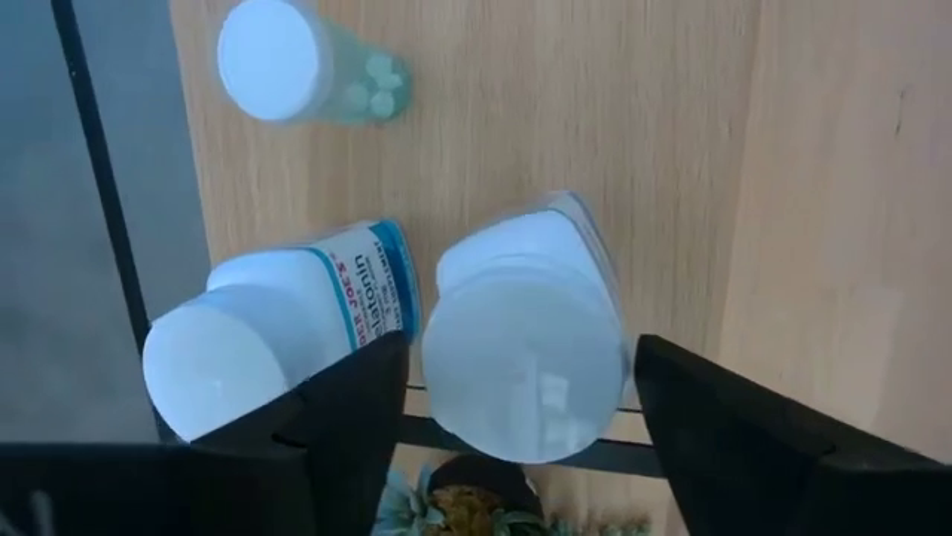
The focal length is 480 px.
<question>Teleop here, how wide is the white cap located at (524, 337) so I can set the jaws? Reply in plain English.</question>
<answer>I'd estimate 1.5in.</answer>
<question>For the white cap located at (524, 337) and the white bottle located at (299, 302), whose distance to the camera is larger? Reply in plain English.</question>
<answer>The white bottle, it's more distant.</answer>
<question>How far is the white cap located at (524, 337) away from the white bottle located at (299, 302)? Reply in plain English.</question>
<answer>Roughly 2.3in.</answer>
